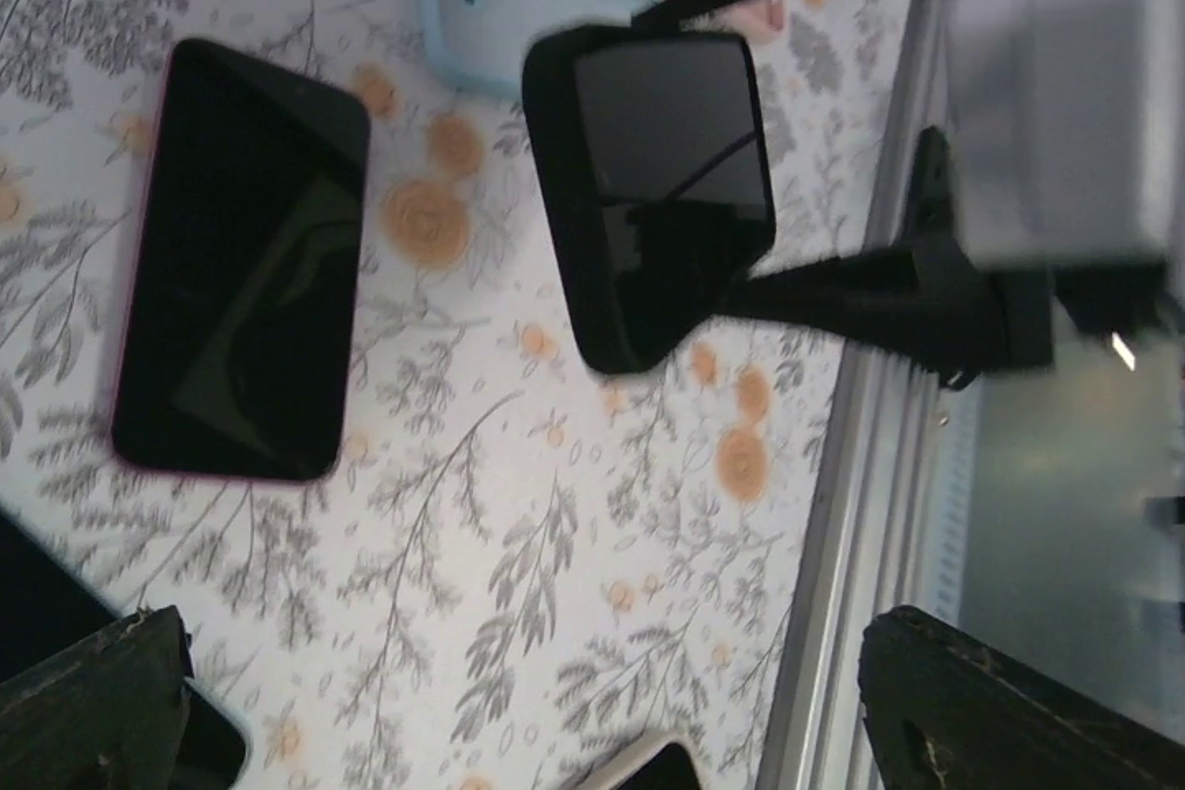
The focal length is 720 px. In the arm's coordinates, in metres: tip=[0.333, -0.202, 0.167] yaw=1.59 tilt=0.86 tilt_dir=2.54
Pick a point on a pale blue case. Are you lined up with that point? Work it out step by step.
Pale blue case: at (478, 65)
Spot straight below the gripper: (245, 597)
Error right in the image ~ 0.082 m
Error up in the image ~ 0.222 m
Image right, in the arm's axes = (cos(yaw), sin(yaw)) = (cos(1.59), sin(1.59)) = (-0.019, 1.000)
Image up, in the arm's axes = (-sin(yaw), cos(yaw)) = (-1.000, -0.019)
Move = error right * image right + error up * image up = 0.082 * (-0.019, 1.000) + 0.222 * (-1.000, -0.019) = (-0.224, 0.078) m
Goal = tip + move = (0.333, -0.202) + (-0.224, 0.078) = (0.109, -0.124) m
Distance to move = sqrt((-0.224)**2 + 0.078**2) = 0.237 m
Lined up (within 0.02 m)? 0.237 >= 0.02, so no
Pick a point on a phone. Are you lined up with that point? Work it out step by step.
Phone: at (241, 312)
Spot straight below the gripper: (245, 597)
Error right in the image ~ -0.009 m
Error up in the image ~ 0.090 m
Image right, in the arm's axes = (cos(yaw), sin(yaw)) = (cos(1.59), sin(1.59)) = (-0.019, 1.000)
Image up, in the arm's axes = (-sin(yaw), cos(yaw)) = (-1.000, -0.019)
Move = error right * image right + error up * image up = -0.009 * (-0.019, 1.000) + 0.090 * (-1.000, -0.019) = (-0.090, -0.011) m
Goal = tip + move = (0.333, -0.202) + (-0.090, -0.011) = (0.243, -0.213) m
Distance to move = sqrt((-0.090)**2 + (-0.011)**2) = 0.091 m
Lined up (within 0.02 m)? 0.091 >= 0.02, so no
